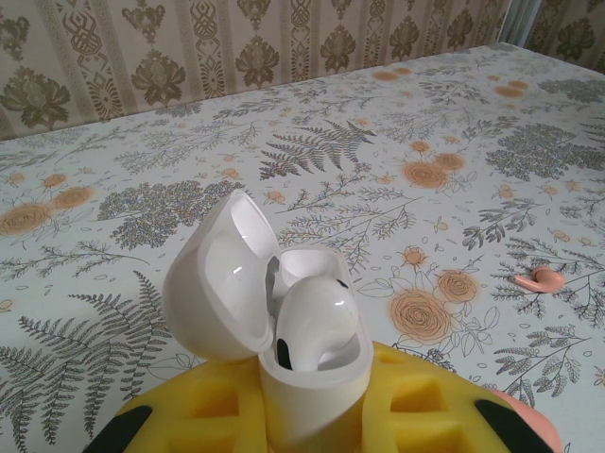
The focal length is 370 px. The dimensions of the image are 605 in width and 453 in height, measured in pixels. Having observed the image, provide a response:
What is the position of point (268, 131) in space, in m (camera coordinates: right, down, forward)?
(-0.043, -0.111, 0.429)

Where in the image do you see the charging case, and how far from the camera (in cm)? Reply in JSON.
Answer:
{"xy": [312, 382], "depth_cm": 6.3}

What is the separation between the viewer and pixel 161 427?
60 mm

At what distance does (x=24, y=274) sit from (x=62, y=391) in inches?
4.24

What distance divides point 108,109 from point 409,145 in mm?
383

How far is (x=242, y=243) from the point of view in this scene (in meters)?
0.079

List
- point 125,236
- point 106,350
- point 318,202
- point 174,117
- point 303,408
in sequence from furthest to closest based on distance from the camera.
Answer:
point 174,117 > point 318,202 > point 125,236 > point 106,350 > point 303,408

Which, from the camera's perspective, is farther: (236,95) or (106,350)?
(236,95)

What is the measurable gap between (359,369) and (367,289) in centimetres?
20.1

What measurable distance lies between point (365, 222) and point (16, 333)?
0.259m

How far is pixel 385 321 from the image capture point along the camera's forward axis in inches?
9.58

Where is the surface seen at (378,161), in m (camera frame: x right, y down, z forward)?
(0.077, -0.069, 0.388)

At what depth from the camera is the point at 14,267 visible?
0.268m

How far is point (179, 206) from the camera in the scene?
0.325m

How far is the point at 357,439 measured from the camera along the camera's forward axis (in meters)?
0.067

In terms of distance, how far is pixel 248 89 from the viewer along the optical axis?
0.554m

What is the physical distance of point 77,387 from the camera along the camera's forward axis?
0.674ft

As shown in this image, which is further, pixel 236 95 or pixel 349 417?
pixel 236 95
